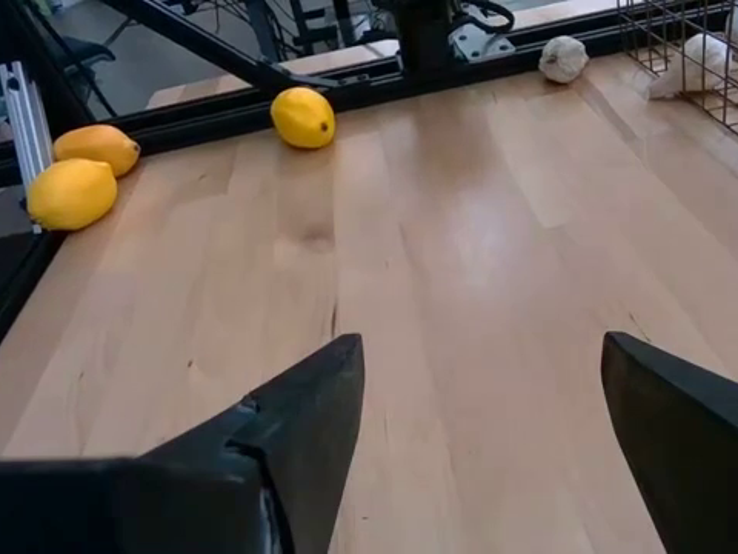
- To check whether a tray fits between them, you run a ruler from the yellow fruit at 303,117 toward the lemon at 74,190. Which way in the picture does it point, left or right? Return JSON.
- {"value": "left"}
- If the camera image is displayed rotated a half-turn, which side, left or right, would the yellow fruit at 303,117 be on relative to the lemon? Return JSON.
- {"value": "left"}
